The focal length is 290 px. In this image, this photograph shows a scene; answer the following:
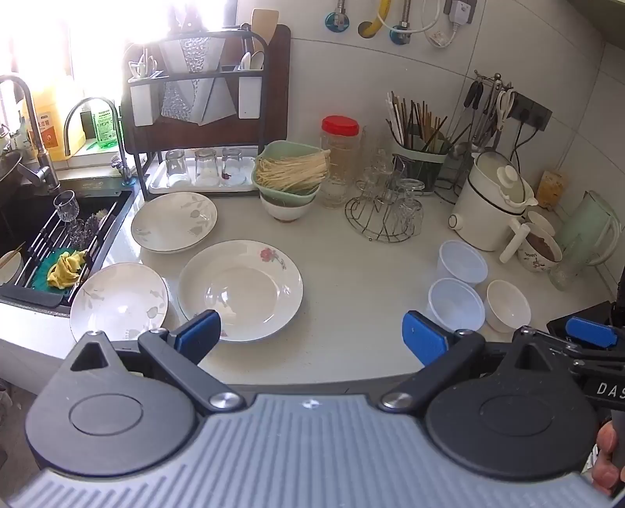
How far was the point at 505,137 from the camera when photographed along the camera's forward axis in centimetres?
76.4

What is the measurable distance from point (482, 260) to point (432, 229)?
157 mm

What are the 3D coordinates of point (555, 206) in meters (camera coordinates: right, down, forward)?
(1.008, -0.156, 0.895)

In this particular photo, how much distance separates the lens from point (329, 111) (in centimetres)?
69.6

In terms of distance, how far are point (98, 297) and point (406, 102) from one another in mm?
830

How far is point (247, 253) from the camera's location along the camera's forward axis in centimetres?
51.7

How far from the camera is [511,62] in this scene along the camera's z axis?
585mm

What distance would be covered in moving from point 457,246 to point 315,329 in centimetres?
36.5

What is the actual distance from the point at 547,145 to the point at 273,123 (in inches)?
38.67

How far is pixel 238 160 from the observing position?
0.655 metres

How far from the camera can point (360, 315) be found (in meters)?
0.479

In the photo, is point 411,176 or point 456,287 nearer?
point 456,287

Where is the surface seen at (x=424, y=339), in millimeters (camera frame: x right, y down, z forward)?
(48, 41, 115)

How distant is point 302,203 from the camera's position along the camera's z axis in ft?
1.833

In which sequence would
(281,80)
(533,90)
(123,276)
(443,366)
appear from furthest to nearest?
(533,90)
(281,80)
(123,276)
(443,366)

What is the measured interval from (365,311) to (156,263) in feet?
1.279

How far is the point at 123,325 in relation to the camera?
15.35 inches

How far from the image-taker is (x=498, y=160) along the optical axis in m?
0.600

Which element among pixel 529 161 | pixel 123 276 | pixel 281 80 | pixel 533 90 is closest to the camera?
pixel 123 276

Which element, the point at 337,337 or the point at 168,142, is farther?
the point at 168,142

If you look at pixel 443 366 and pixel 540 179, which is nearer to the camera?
pixel 443 366

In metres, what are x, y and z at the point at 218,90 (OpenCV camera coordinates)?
(-0.184, -0.304, 0.502)

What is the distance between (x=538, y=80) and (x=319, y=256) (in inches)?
35.53
